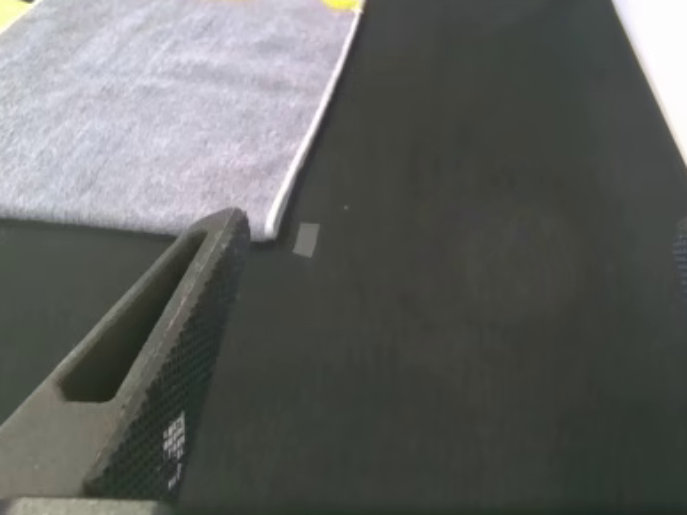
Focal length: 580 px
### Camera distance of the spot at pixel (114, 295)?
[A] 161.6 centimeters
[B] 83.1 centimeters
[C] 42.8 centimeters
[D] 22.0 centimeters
C

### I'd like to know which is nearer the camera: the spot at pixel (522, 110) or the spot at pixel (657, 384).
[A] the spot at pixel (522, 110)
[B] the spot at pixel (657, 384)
B

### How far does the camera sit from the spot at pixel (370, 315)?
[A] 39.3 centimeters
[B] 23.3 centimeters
A

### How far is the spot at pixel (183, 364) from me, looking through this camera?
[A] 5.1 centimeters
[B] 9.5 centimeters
B

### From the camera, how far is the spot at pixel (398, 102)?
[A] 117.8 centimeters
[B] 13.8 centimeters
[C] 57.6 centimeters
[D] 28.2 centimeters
C

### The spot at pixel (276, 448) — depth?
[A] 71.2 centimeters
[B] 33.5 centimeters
B

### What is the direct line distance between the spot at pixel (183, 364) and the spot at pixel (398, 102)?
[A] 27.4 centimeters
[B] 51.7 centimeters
B

